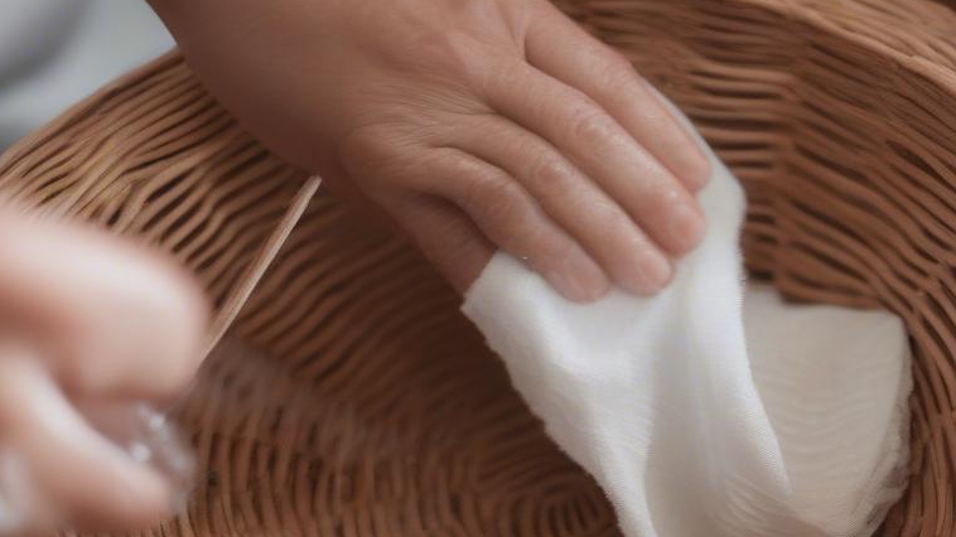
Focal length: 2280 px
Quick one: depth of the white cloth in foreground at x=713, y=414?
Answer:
about 694 mm
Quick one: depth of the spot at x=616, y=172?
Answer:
about 703 mm
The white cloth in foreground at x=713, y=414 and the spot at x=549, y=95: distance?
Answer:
about 112 mm
